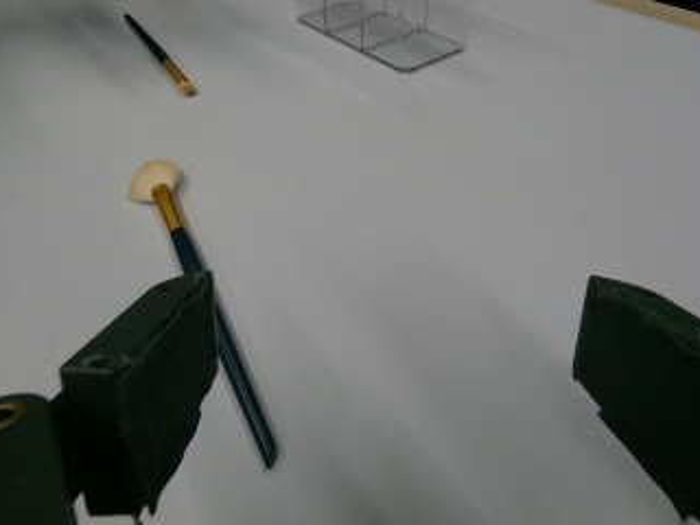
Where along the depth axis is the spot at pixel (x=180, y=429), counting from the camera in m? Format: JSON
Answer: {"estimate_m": 0.077}
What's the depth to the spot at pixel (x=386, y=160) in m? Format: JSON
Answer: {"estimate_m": 0.238}
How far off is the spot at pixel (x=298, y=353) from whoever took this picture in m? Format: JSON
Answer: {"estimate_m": 0.165}
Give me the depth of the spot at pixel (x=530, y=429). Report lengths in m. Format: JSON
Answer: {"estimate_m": 0.142}
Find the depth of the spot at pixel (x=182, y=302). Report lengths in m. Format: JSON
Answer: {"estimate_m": 0.080}
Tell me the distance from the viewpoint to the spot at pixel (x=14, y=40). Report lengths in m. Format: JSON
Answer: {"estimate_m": 0.363}
